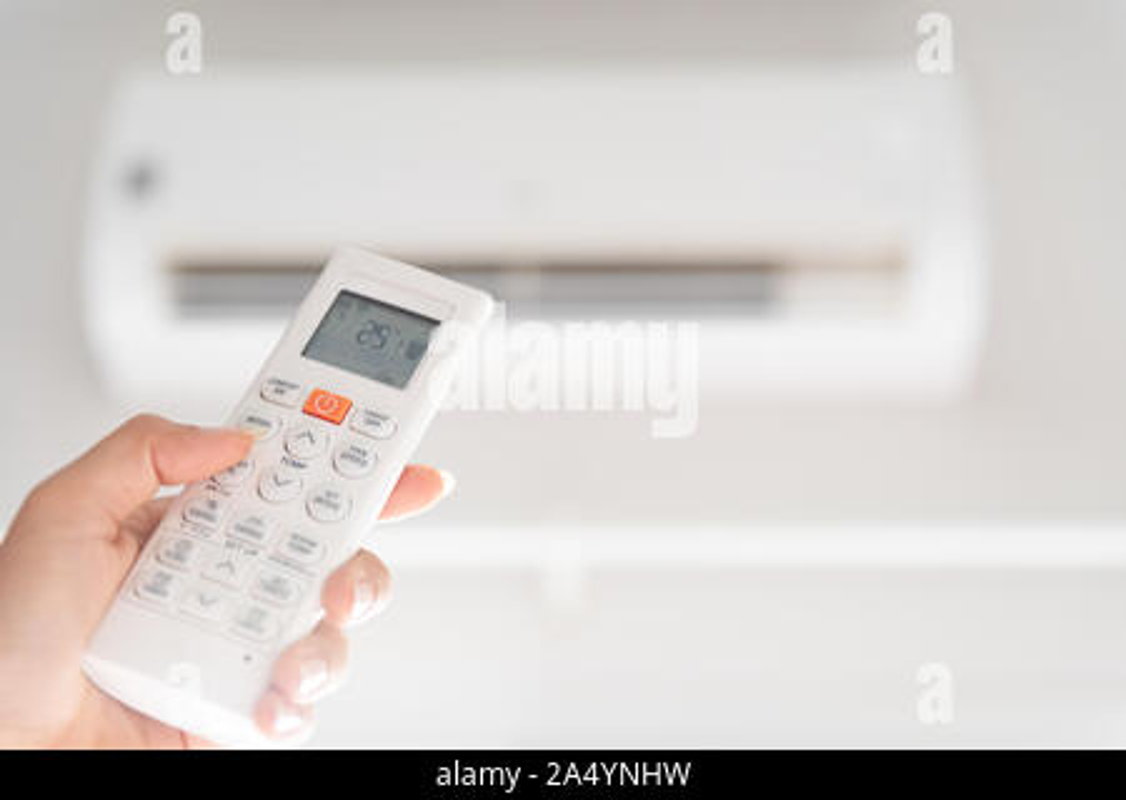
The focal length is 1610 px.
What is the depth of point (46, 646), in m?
0.45
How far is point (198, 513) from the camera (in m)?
0.46
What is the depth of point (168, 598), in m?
0.44
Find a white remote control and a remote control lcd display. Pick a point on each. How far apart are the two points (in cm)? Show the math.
White remote control: pixel (284, 498), depth ~ 46.0 cm
Remote control lcd display: pixel (371, 338), depth ~ 48.4 cm
Offset across the image ~ 5.2 cm
Depth offset = 48.4 - 46.0 = 2.4 cm
Straight-line distance = sqrt(offset across the image**2 + depth offset**2) = sqrt(5.2**2 + 2.4**2) = 5.7 cm
